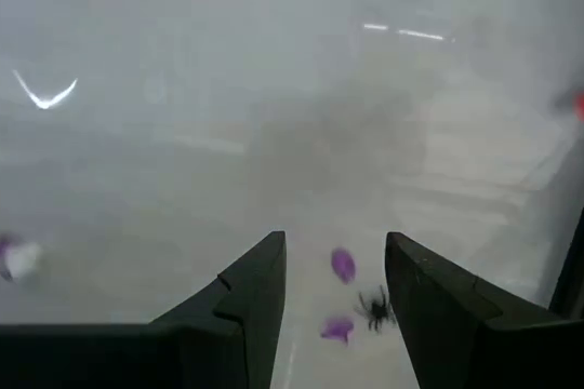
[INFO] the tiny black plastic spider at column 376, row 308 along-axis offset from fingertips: 113 mm
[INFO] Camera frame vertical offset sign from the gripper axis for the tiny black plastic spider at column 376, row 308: down
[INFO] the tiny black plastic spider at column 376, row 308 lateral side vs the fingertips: right
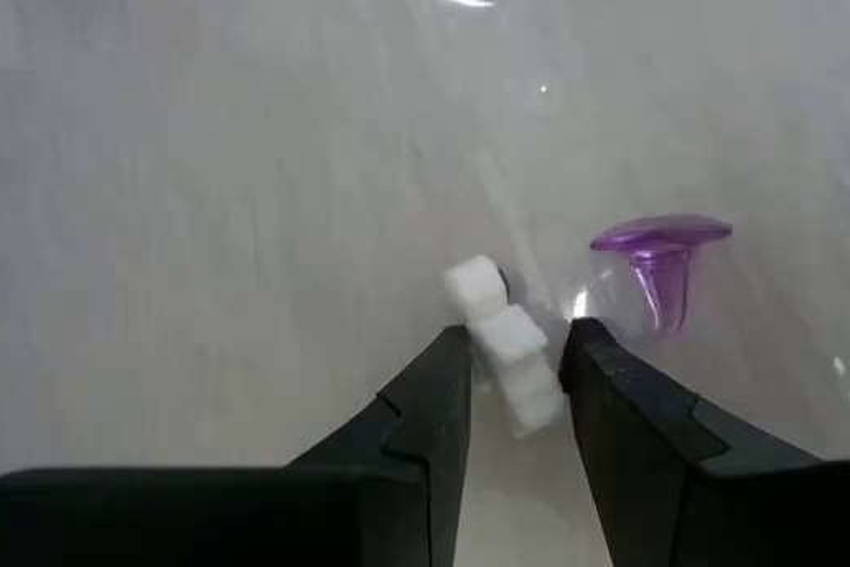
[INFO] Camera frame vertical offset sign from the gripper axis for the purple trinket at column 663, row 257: up
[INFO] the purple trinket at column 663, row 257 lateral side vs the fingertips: right
